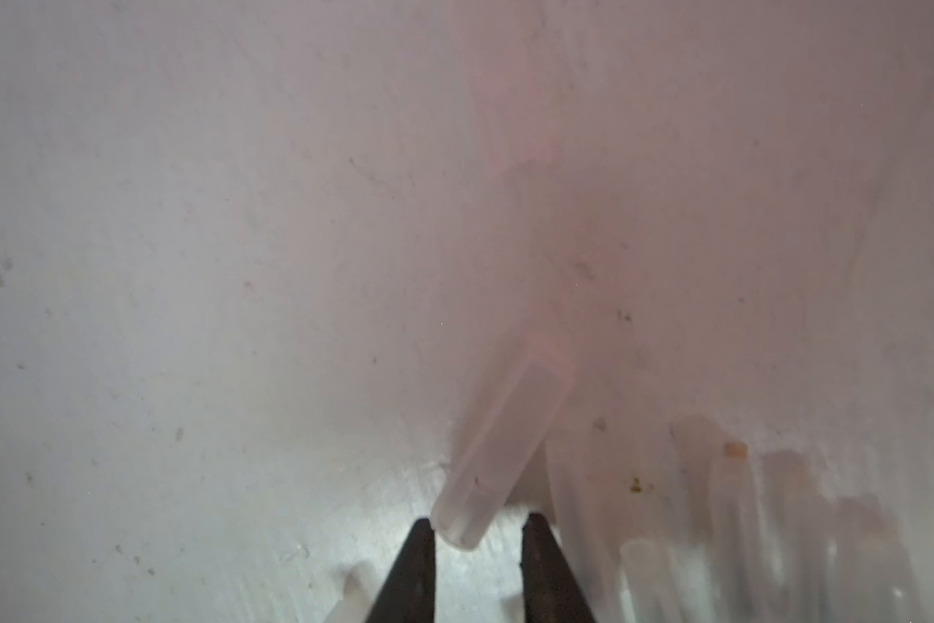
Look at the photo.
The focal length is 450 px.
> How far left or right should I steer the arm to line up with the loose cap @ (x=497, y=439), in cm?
0.3 centimeters to the right
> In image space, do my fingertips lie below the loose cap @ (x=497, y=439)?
yes
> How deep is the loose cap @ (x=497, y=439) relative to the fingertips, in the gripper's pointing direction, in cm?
1.6 centimeters
